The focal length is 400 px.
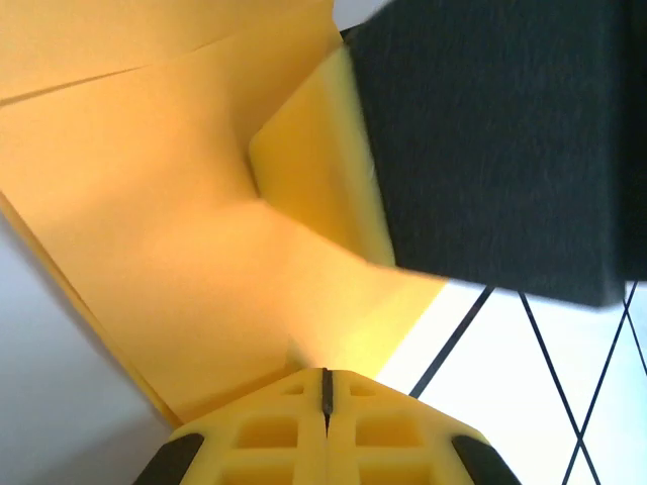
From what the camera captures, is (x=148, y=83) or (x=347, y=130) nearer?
(x=347, y=130)

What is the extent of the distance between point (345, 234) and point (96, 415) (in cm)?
5.4

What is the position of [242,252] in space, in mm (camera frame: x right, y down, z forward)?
(-18, 2, 90)

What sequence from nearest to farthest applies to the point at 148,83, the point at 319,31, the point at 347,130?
1. the point at 347,130
2. the point at 148,83
3. the point at 319,31

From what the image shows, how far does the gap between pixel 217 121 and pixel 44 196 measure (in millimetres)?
37

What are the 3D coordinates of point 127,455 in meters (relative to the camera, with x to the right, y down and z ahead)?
(-0.035, 0.038, 0.072)

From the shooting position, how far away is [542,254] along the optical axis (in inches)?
2.17

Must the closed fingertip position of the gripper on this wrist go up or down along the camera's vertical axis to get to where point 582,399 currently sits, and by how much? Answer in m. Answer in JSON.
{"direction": "down", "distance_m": 0.041}

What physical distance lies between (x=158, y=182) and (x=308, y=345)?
51 mm

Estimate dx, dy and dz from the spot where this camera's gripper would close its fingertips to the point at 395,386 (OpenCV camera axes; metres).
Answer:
(0.020, 0.007, 0.022)

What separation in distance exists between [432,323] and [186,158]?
0.09 m

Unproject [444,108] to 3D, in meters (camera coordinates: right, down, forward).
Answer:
(0.016, -0.018, 0.052)

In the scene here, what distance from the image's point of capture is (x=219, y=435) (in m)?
0.06

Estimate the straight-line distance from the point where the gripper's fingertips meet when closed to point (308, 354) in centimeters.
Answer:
1.0

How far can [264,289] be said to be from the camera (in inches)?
3.63

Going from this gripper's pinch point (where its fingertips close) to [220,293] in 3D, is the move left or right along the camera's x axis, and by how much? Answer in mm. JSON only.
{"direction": "left", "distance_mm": 23}

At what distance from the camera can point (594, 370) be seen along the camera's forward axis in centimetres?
20.5

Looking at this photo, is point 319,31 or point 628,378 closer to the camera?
point 319,31

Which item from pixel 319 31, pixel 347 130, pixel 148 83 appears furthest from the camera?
pixel 319 31

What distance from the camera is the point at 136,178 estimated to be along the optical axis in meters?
0.08

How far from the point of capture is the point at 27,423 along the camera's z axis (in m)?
0.06

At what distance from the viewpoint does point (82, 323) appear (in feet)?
0.23

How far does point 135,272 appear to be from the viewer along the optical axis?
0.248 feet

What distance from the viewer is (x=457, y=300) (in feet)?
0.45

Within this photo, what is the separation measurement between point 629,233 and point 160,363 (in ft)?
0.27

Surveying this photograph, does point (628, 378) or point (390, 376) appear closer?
point (390, 376)

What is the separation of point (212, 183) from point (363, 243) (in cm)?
4.0
